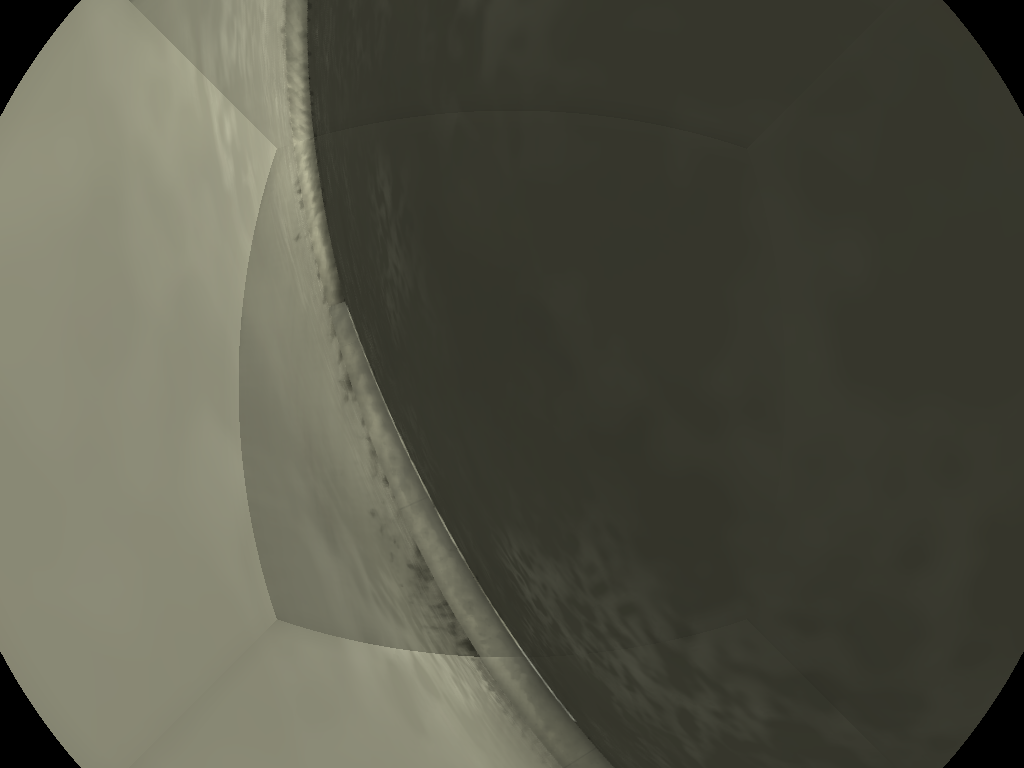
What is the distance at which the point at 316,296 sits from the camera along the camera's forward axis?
61.3 cm

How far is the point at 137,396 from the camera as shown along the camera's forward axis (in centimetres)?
2.5

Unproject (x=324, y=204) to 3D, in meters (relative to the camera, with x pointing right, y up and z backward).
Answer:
(-0.882, 0.844, -1.322)

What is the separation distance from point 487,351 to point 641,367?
108 millimetres

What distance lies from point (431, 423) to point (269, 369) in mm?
345

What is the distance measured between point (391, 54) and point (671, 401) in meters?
0.279

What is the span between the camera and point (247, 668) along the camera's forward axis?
0.075 feet

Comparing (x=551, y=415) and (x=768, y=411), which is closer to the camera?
(x=768, y=411)

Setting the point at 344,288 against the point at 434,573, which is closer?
the point at 434,573

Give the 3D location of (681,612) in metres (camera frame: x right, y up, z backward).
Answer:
(0.069, -0.093, -0.109)

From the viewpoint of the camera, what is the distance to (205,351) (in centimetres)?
5.0

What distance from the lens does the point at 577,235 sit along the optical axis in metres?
0.096

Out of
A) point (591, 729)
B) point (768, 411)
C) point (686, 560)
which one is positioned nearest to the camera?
point (768, 411)

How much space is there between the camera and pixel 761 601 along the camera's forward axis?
7.2 centimetres

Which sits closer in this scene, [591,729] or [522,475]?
[522,475]

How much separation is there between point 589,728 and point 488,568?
0.432 m

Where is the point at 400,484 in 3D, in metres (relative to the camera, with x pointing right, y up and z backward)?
(-0.360, -0.325, -1.054)

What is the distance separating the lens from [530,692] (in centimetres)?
63.3

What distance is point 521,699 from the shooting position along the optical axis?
2.030 feet

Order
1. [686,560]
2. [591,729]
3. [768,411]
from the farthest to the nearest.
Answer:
[591,729], [686,560], [768,411]

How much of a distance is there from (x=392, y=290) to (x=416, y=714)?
15.23 inches

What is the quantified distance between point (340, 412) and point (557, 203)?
323 mm

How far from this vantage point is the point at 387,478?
1065mm
